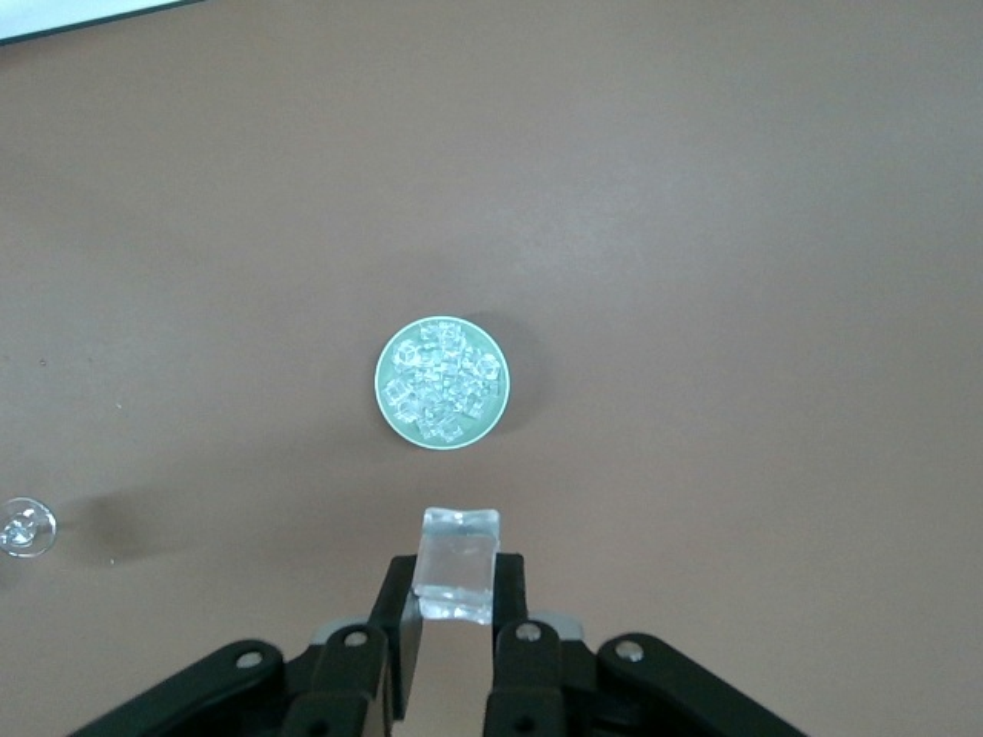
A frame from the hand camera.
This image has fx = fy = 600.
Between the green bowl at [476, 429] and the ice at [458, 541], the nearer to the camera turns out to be the ice.
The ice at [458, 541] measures 19 mm across.
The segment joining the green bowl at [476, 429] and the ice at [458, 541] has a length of 451 mm.
